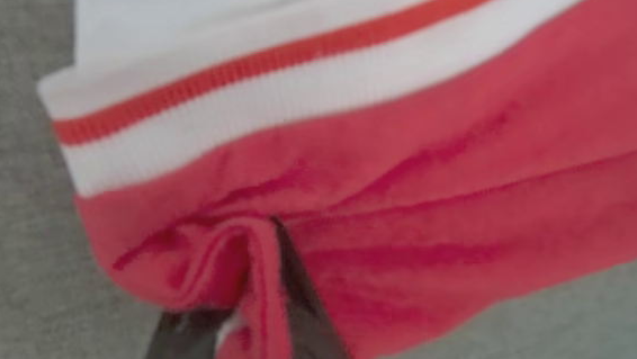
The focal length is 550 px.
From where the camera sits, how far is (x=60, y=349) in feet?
0.329

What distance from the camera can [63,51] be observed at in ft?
0.270

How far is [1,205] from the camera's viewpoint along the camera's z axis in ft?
0.287

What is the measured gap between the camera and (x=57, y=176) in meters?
0.090

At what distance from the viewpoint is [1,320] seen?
0.309ft
